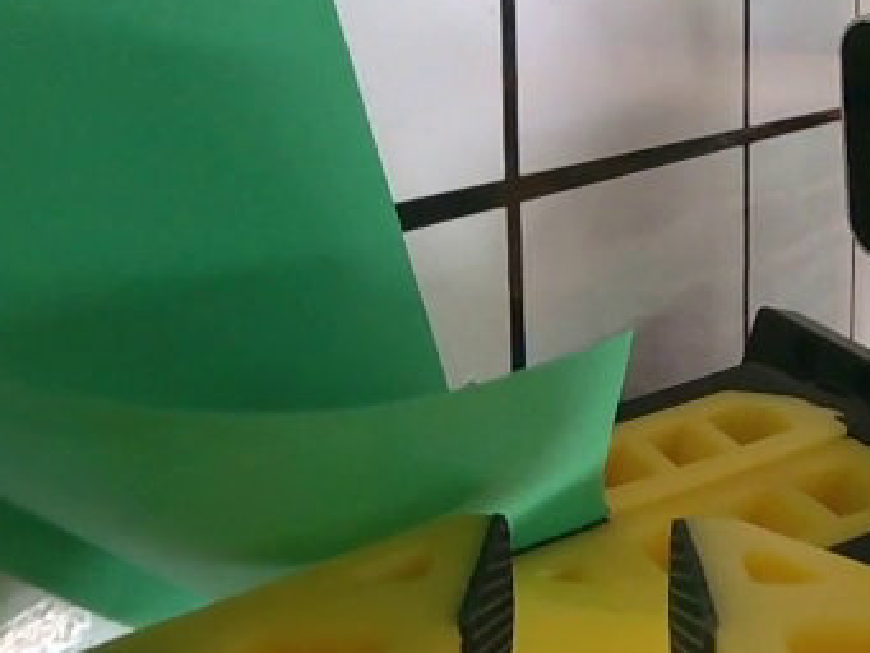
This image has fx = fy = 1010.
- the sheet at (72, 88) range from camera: 8.8 cm.
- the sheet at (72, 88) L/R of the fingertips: Left.
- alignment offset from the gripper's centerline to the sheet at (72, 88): Left by 4.6 cm, then up by 4.2 cm.
